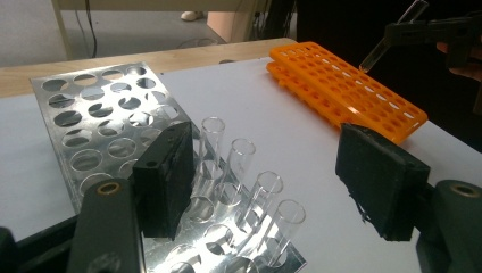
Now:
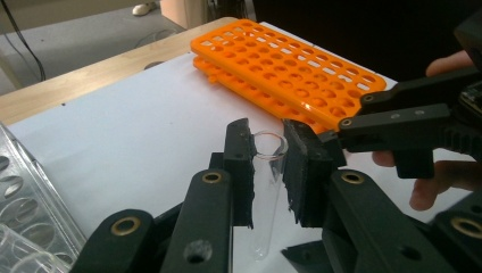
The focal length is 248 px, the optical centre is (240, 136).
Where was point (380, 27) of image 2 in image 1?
[413, 79]
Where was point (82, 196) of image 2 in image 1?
hidden
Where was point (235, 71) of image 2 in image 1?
[307, 79]
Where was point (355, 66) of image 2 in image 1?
[402, 99]
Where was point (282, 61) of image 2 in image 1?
[344, 81]
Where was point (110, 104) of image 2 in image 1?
[198, 82]
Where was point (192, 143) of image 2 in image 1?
[264, 127]
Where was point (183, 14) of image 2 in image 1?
[228, 28]
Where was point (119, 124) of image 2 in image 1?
[206, 99]
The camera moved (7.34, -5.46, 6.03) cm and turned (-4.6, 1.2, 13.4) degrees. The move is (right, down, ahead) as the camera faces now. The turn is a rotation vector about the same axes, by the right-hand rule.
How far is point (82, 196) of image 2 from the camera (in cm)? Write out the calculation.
In image 1: hidden, so can't triangulate
Depth ≈ 23.0 cm
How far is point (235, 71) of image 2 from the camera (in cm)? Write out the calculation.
In image 1: (307, 79)
Lens distortion: small
Without the rotation = (307, 79) rotated by (4.6, -1.2, -13.4) degrees = (285, 44)
Disparity in x = 285 - 235 = 50 px
Pixels from centre = 285 - 240 = 45 px
Depth = (focal length · move right - pixels from centre · move ahead) / disparity = (248 · 7.34 - 45 · 6.03) / 50 = (1820.32 - 271.35) / 50 = 1548.97 / 50 = 31.0 cm
